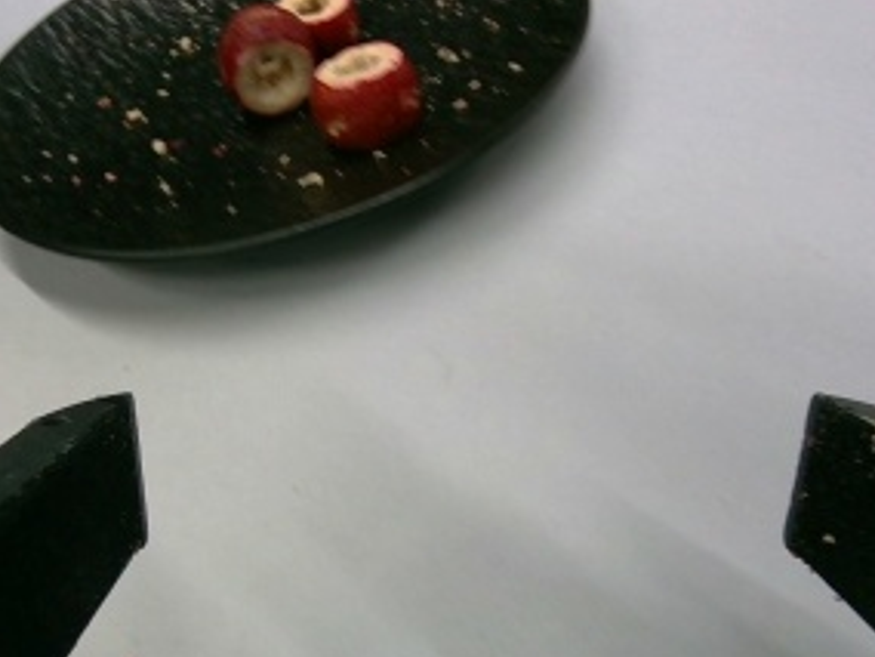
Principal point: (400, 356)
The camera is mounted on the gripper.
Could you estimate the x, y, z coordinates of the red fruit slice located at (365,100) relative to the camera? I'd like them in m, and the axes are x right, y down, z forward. [-0.009, -0.068, 0.176]
